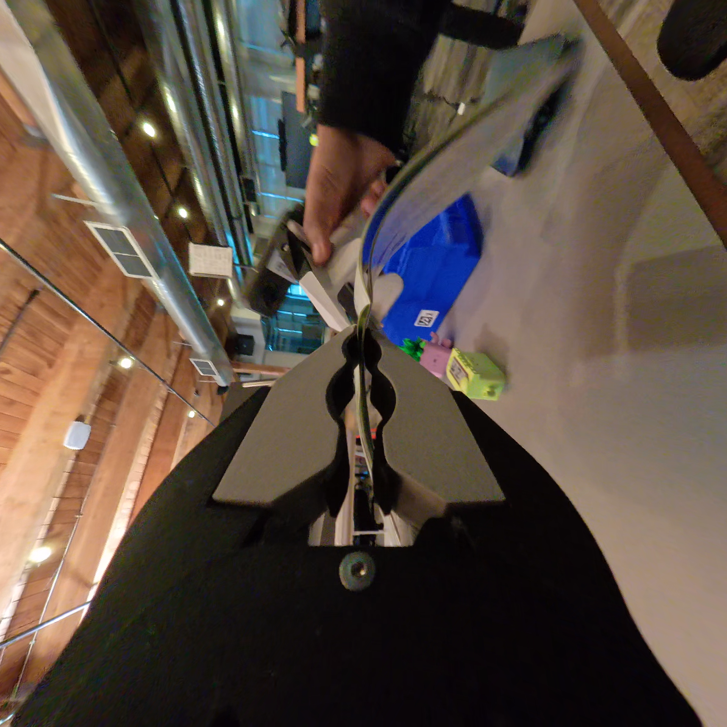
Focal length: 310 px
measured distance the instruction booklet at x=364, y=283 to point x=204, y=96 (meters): 6.1
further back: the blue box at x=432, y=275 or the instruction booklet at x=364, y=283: blue box
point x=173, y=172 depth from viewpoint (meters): 4.5
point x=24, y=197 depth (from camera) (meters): 2.4
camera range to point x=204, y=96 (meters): 4.3
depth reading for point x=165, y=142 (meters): 4.3
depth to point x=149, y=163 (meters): 4.0
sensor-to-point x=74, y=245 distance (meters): 3.1
